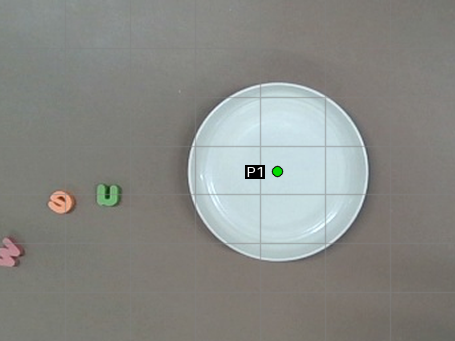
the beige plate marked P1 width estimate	7.9in
